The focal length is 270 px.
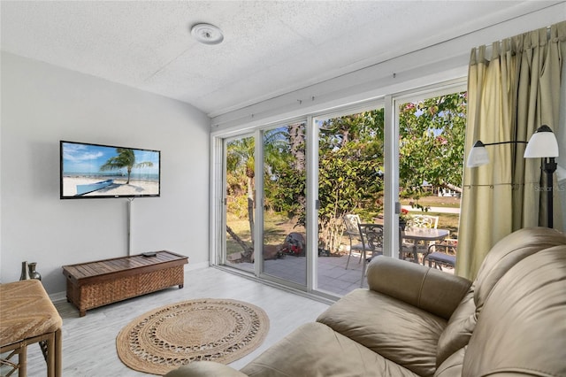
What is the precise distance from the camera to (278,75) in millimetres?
3049

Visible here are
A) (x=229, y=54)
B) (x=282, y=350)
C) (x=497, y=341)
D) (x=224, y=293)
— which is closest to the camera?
(x=497, y=341)

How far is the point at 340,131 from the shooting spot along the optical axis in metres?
3.07

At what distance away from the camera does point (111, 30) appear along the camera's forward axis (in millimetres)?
2240

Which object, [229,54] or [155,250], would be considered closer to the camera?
[229,54]

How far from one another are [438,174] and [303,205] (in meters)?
1.48

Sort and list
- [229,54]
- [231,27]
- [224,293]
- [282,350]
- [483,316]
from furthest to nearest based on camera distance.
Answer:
[224,293]
[229,54]
[231,27]
[282,350]
[483,316]

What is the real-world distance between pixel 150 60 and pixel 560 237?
11.1 ft

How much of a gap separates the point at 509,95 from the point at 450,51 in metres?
0.60

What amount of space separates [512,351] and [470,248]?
171cm

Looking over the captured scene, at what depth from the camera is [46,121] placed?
2.88 m

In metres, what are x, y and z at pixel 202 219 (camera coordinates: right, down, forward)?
(-1.26, 0.48, 4.30)

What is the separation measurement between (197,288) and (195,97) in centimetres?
255

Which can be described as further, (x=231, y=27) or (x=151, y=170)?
(x=151, y=170)

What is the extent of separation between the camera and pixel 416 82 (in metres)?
2.36

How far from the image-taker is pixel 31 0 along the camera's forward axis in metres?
1.90

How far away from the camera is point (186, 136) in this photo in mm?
4078

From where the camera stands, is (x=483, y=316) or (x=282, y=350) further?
(x=282, y=350)

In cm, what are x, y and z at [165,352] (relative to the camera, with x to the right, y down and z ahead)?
(-86, 121, 200)

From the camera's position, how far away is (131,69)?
2.97 m

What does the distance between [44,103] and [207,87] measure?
1703 mm

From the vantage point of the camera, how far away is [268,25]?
2152mm

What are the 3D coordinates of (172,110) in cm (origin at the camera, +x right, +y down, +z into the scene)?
(-159, -112, 389)
